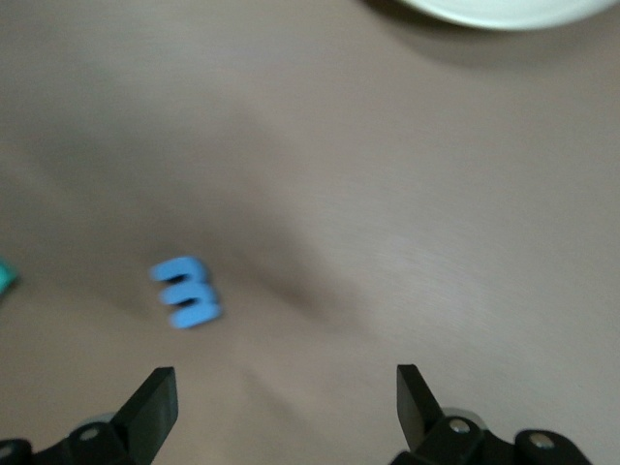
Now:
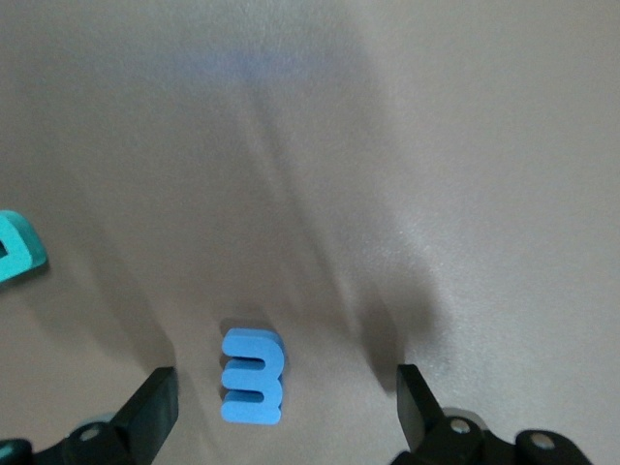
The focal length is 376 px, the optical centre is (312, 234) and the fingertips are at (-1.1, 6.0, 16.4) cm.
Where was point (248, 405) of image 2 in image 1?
[189, 309]
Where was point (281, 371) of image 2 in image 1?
[204, 276]
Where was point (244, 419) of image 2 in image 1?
[190, 321]
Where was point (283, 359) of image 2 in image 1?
[205, 269]
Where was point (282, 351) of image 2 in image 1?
[202, 263]
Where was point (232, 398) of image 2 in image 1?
[176, 309]
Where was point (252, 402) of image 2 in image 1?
[191, 306]
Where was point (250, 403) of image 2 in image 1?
[190, 307]
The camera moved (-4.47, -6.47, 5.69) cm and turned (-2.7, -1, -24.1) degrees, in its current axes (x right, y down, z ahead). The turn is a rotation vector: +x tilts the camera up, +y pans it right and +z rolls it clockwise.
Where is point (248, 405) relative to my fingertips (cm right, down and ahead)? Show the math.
In image 1: (189, 309)
Lens distortion: small
Corrected for the turn = (189, 309) rotated by (2.7, 1, 24.1) degrees = (181, 236)
Parallax in y = 236 - 405 = -169 px
Pixels from centre = 236 - 234 = 2 px
Depth = (focal length * move down - pixels from centre * move ahead) / parallax = (376 * (-6.47) - 2 * 5.69) / (-169) = (-2432.72 - 11.38) / (-169) = -2444.1 / (-169) = 14.5 cm
Right of the camera = (x - centre x) * depth / focal length = (248 - 312) * 14.5 / 376 = -2.5 cm
Down from the camera = (y - centre y) * depth / focal length = (405 - 234) * 14.5 / 376 = 6.6 cm
From the fingertips = (right, down, depth) - fingertips = (-2.5, 6.6, 14.5) - (-1.1, 6.0, 16.4) = (-1.4, 0.6, -1.9) cm
Between the fingers? yes
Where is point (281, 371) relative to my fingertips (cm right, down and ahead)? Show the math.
In image 1: (204, 276)
Lens distortion: small
Corrected for the turn = (204, 276) rotated by (2.7, 1, 24.1) degrees = (207, 212)
Parallax in y = 212 - 371 = -159 px
Pixels from centre = 212 - 234 = -22 px
Depth = (focal length * move down - pixels from centre * move ahead) / parallax = (376 * (-6.47) - (-22) * 5.69) / (-159) = (-2432.72 - (-125.18)) / (-159) = -2307.54 / (-159) = 14.5 cm
Right of the camera = (x - centre x) * depth / focal length = (281 - 312) * 14.5 / 376 = -1.2 cm
Down from the camera = (y - centre y) * depth / focal length = (371 - 234) * 14.5 / 376 = 5.3 cm
From the fingertips = (right, down, depth) - fingertips = (-1.2, 5.3, 14.5) - (-1.1, 6.0, 16.4) = (-0.1, -0.7, -1.9) cm
Between the fingers? yes
